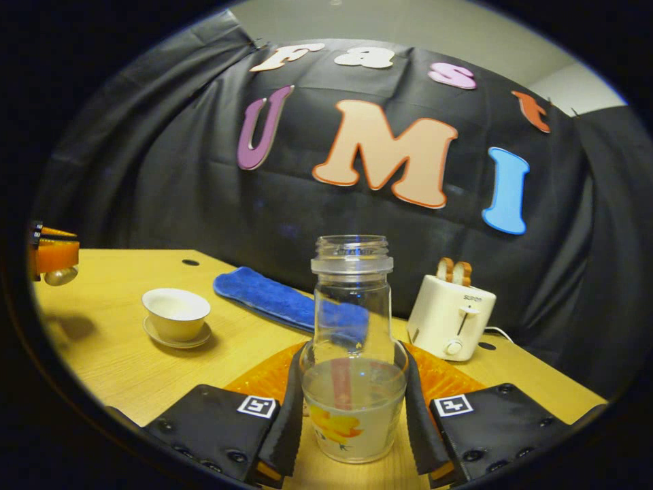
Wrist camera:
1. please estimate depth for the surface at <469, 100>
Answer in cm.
47 centimeters from the camera.
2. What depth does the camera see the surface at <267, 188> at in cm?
I'd estimate 62 centimeters.
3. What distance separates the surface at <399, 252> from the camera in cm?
It's roughly 55 centimeters from the lens.
